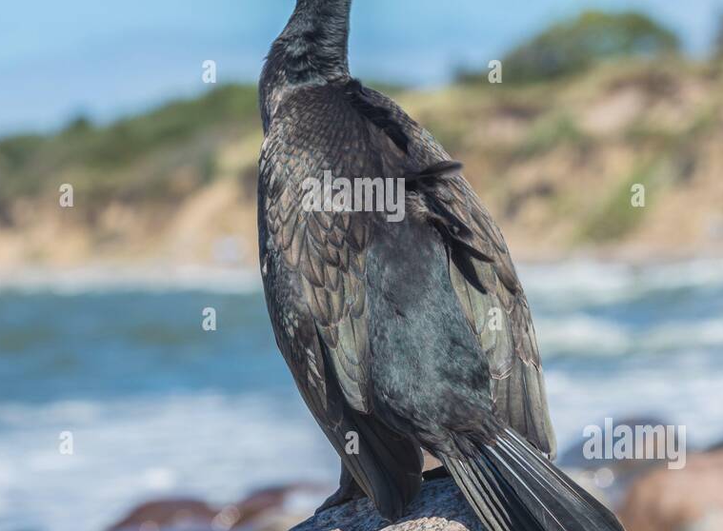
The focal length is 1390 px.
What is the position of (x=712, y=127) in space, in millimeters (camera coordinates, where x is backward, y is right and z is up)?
(-42245, 10688, 4216)

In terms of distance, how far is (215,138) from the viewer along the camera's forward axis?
59.4 meters

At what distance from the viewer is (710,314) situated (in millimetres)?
22958

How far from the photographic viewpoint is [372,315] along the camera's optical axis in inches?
163

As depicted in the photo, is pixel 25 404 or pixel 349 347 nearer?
pixel 349 347

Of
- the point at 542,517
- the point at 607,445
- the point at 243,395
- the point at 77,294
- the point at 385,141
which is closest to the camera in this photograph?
the point at 542,517

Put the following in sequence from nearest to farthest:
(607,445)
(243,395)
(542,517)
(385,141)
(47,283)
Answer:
(542,517)
(385,141)
(607,445)
(243,395)
(47,283)

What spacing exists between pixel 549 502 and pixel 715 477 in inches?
232

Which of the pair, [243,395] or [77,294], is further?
[77,294]

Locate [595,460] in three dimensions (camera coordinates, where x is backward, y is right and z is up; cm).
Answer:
(-1157, 194, -161)

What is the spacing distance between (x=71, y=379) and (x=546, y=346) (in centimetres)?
721

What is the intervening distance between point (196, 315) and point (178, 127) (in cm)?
3590

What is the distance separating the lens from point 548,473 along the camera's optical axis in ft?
12.4

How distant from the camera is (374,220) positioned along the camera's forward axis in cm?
426

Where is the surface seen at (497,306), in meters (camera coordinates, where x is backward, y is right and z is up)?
(-4.24, 0.42, -0.13)

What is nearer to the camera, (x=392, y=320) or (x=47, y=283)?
(x=392, y=320)

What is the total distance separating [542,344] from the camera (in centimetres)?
2095

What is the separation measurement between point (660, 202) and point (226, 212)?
1809 cm

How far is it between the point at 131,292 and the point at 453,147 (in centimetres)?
1482

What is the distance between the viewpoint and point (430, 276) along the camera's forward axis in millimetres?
4159

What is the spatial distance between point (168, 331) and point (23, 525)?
14.2 meters

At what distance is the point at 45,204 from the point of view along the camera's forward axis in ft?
200

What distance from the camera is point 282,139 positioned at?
4523mm
